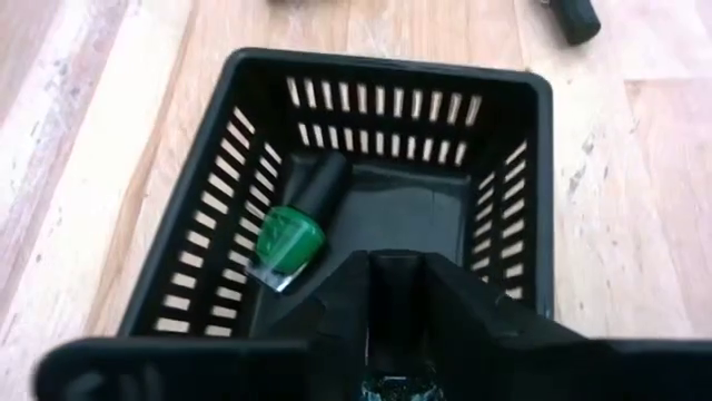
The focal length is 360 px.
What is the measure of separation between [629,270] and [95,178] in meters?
0.248

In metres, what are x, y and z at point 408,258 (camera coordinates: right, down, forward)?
(0.014, 0.015, 0.096)

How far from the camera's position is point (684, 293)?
141mm

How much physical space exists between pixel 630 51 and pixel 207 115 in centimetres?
20.9

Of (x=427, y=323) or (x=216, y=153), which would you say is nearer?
(x=427, y=323)

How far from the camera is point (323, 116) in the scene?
149 millimetres

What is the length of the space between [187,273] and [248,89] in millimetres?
70

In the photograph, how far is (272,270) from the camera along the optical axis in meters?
0.138

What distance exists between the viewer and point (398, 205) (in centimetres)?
16.0

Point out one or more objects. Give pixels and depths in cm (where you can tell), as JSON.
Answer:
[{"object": "green nail polish", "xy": [292, 233], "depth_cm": 13.9}, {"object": "black mesh tray", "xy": [228, 201]}]

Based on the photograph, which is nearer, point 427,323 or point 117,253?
point 427,323

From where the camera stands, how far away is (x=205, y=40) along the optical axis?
0.209 meters

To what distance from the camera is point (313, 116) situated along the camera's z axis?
0.150 meters

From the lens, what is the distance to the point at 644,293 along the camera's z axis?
142mm

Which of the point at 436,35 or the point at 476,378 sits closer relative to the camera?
the point at 476,378

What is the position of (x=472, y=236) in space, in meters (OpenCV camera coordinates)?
(0.049, 0.014, 0.150)

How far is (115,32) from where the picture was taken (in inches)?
8.54

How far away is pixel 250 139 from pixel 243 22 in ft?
0.360
